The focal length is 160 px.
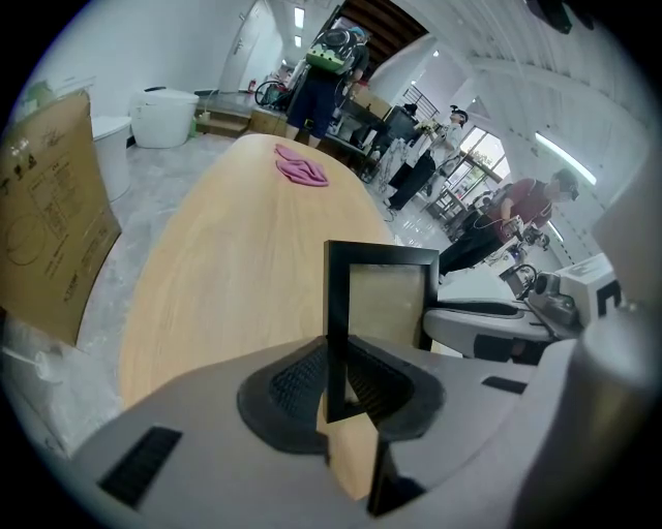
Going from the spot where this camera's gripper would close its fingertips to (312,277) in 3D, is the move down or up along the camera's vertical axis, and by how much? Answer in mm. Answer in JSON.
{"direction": "up", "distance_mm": 29}

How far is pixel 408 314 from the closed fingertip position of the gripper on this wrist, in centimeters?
5.7

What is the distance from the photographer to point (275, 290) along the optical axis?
0.624ft

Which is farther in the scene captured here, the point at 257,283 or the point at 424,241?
the point at 424,241

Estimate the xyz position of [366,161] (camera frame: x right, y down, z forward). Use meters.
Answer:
(0.430, -1.340, 1.864)

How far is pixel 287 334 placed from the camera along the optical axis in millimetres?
167

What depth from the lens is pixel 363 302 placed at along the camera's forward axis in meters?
0.114

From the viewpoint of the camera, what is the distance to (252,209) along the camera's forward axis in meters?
0.248

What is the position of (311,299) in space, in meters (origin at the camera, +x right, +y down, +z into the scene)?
(-0.031, 0.052, 0.208)

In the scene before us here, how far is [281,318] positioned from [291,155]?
0.475 meters

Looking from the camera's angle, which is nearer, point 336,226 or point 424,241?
point 336,226

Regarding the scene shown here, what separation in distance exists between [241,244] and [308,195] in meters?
0.216

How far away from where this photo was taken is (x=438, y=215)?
3.456 m

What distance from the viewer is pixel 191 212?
0.606 feet

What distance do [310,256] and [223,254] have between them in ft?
0.420

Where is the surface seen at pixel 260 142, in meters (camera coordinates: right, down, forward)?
(-0.255, -0.410, 0.428)

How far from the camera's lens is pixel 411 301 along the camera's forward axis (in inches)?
4.86

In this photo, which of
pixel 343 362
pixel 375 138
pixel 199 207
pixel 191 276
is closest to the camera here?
pixel 343 362

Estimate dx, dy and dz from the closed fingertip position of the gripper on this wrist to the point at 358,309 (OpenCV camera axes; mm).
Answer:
(10, -17, 4)

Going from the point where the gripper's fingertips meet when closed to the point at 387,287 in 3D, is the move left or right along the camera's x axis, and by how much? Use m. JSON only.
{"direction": "right", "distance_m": 0.034}

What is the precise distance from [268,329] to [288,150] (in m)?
0.522

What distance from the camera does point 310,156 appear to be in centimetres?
53.1

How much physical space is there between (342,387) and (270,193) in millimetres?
336

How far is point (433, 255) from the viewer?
0.127m

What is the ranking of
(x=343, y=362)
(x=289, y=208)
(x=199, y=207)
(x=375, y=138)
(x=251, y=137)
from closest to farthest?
(x=343, y=362), (x=199, y=207), (x=289, y=208), (x=251, y=137), (x=375, y=138)

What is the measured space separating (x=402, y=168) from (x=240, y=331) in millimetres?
2512

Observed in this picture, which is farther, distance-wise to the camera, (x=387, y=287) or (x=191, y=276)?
(x=191, y=276)
